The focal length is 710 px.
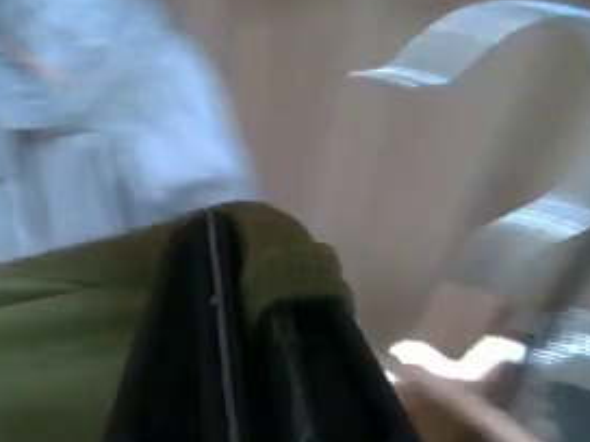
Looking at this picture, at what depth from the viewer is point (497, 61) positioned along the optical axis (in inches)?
37.22

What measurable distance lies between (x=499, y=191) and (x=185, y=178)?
771 mm

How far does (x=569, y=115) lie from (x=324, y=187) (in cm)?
34.0

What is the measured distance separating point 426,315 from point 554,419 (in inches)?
12.22

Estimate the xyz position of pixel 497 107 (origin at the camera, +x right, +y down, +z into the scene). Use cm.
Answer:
(25.8, -14.8, 100.0)

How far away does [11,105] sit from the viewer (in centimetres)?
50.3

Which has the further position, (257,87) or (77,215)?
(257,87)

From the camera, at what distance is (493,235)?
1198 mm

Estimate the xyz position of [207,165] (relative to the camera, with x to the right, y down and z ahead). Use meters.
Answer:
(-0.057, -0.035, 0.448)

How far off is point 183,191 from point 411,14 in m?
0.509

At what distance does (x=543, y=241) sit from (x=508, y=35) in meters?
0.436

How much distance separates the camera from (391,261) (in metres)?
1.193

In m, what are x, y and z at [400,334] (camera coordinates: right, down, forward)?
(0.188, 0.213, 1.360)

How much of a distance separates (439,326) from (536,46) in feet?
1.910

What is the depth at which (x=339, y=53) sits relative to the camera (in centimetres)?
87.9

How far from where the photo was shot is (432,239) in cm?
117.4

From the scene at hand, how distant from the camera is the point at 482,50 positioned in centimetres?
92.9

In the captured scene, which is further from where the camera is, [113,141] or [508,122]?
[508,122]

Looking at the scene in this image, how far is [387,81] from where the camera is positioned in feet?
3.035

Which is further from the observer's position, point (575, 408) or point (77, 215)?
point (575, 408)

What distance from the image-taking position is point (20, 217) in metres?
0.613
